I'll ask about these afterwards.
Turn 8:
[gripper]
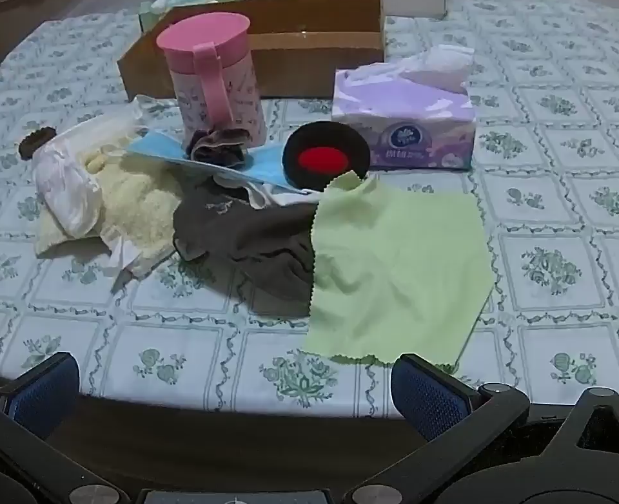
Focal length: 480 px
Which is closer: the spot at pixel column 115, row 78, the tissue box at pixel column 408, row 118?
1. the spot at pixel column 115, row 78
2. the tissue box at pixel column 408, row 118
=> 2.
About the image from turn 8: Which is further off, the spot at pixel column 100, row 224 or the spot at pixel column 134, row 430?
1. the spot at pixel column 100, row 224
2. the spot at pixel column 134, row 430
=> 1.
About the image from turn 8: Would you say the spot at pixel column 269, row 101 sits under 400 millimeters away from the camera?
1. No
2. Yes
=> 1.
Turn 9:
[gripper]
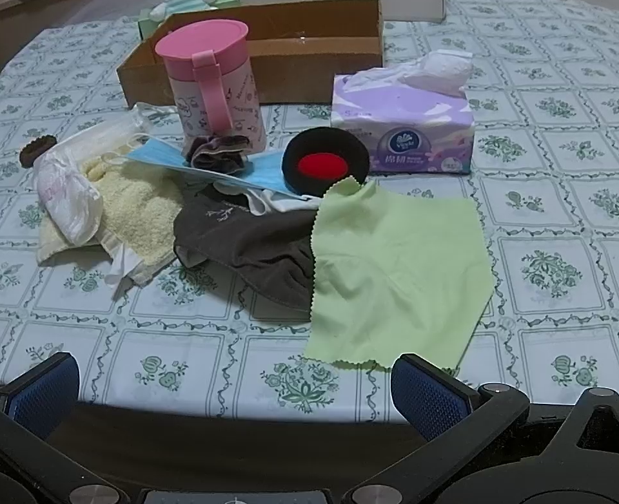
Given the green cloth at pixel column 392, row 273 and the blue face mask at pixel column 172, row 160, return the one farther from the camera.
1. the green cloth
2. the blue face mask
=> 2.
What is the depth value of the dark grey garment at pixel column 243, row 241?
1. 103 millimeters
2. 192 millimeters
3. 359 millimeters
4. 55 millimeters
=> 3.
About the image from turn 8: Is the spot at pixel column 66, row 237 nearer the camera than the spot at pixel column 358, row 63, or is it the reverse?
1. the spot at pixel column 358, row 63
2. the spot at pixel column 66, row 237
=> 2.
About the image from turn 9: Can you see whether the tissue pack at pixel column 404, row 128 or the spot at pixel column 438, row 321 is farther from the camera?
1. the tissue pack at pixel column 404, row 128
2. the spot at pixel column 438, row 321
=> 1.
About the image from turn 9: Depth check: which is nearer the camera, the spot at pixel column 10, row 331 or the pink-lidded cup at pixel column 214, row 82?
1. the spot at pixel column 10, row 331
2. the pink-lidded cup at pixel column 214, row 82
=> 1.
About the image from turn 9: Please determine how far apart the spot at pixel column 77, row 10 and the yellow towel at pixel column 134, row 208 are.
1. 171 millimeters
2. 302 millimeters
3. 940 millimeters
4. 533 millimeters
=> 3.
